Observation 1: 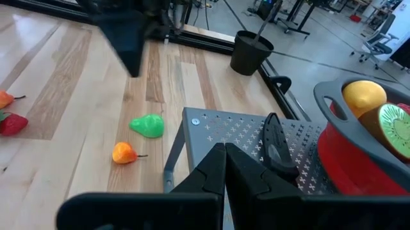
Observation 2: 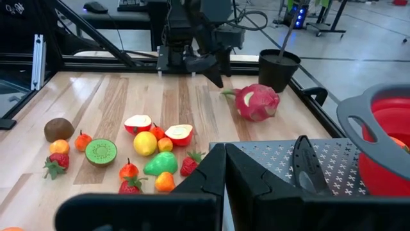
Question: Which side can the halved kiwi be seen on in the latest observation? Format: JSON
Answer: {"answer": "left"}

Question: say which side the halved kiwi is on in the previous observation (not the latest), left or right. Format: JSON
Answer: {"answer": "right"}

